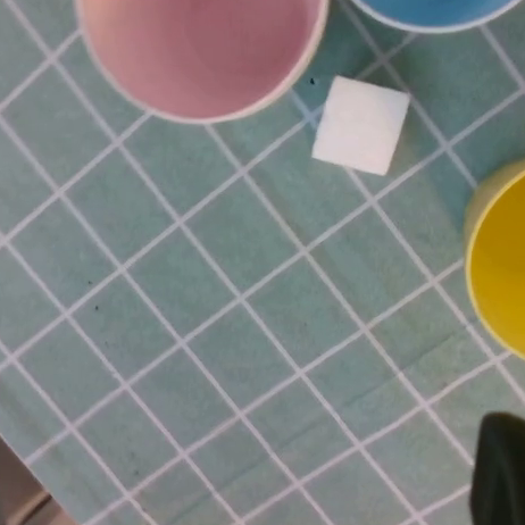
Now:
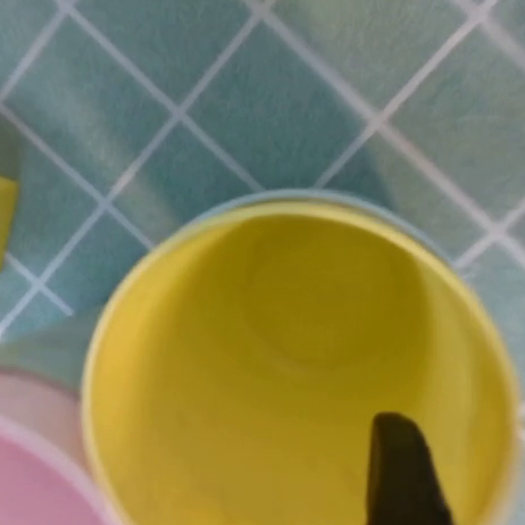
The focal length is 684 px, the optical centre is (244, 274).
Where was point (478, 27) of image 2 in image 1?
out of view
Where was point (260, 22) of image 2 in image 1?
out of view
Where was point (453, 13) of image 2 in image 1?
out of view
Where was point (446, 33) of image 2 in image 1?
out of view
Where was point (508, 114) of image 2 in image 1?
out of view
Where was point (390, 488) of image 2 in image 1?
on the gripper
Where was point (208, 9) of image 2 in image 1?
out of view
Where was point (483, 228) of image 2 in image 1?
out of view
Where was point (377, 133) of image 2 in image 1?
out of view
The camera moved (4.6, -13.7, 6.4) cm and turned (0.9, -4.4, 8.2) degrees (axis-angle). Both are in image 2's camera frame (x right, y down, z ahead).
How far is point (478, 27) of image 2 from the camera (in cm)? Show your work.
Match in image 1: out of view, so can't triangulate
Estimated depth: about 19.3 cm
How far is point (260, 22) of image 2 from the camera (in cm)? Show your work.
Match in image 1: out of view, so can't triangulate
Estimated depth: about 20.4 cm
